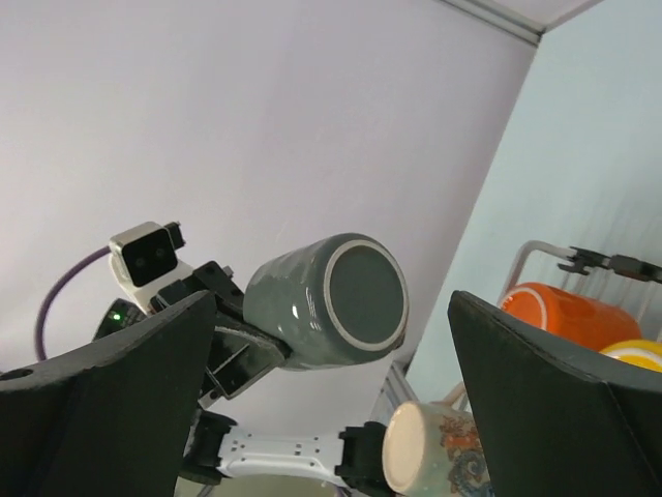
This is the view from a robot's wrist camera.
How far past the fingertips, in the pointing direction, is the orange cup seen at (587, 321)? (in inches) 2.9 inches
Q: lateral offset of the orange cup seen at (587, 321) from the end effector's fingertips. (in inches) right: 7.8 inches
Relative to the gripper, how far over to the left or right is the yellow cup seen at (637, 352)? (in inches) right: 6.9 inches
